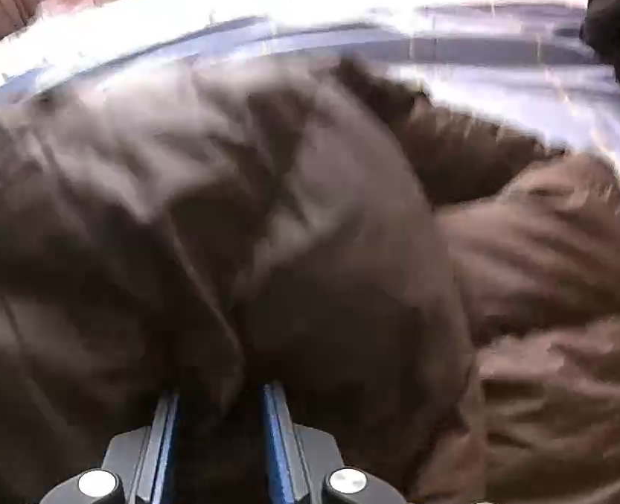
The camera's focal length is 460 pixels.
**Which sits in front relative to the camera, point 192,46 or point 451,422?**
Point 451,422.

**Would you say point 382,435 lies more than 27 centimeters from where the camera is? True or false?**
False.

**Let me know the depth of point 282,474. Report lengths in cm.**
8.3 centimeters.

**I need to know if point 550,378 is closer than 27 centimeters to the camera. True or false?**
True.

